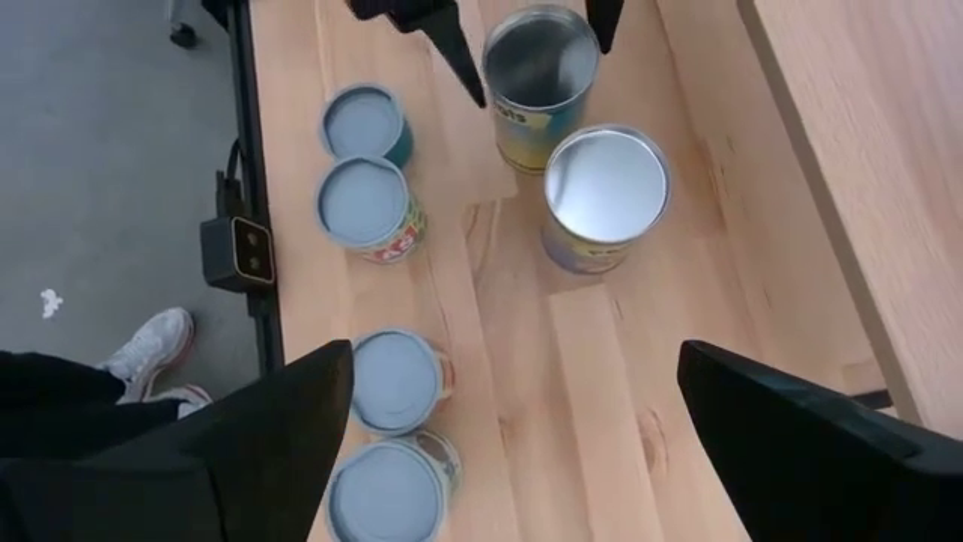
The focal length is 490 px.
Going 30 cm along the direction the fingers point: short of the can at 539,57 still?
1. Yes 2. No
2.
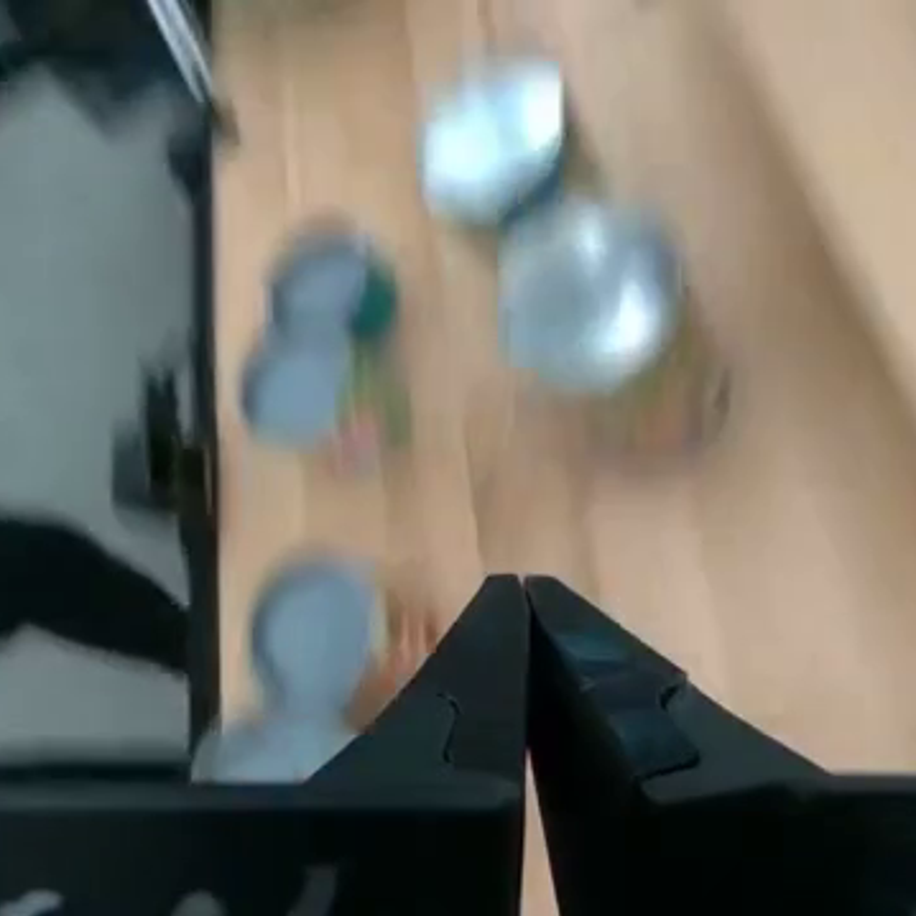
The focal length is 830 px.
Going 26 cm along the direction the fingers point: short of the can at 335,294 still?
1. No 2. Yes
2.
